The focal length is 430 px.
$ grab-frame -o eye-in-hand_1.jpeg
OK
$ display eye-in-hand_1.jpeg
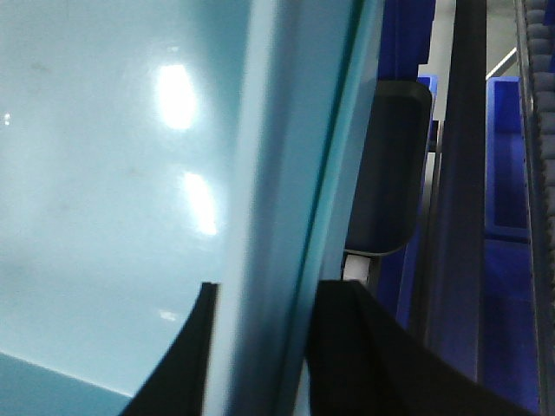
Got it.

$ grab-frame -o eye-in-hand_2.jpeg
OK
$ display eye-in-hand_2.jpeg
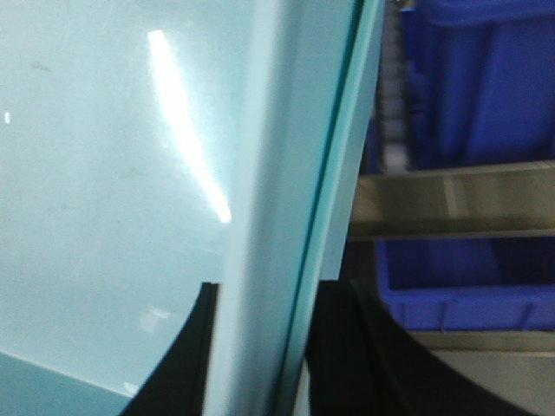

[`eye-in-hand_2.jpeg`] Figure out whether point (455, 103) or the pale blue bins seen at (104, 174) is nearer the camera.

the pale blue bins seen at (104, 174)

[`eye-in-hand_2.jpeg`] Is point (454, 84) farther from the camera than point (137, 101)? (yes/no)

yes

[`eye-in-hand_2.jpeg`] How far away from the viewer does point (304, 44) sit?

~7.9 cm

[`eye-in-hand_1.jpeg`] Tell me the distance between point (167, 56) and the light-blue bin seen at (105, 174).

~5.6 cm

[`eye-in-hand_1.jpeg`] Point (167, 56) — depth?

~17.2 cm

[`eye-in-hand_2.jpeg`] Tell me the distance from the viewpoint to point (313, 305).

~9.9 cm

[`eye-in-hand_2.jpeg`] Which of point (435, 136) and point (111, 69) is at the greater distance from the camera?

point (435, 136)

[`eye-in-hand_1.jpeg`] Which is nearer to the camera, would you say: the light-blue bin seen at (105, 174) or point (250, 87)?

point (250, 87)

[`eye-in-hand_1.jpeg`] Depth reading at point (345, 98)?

~10.0 cm

